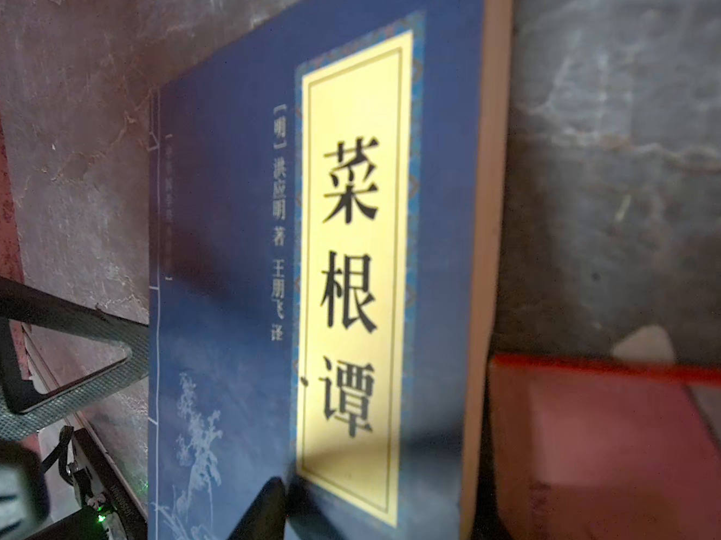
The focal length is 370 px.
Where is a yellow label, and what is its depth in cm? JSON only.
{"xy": [356, 96], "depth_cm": 7.5}
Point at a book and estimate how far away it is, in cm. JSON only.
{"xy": [327, 141], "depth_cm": 8.0}
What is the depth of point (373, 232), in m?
0.073
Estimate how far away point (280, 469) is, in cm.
9.6
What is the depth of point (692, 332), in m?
0.062
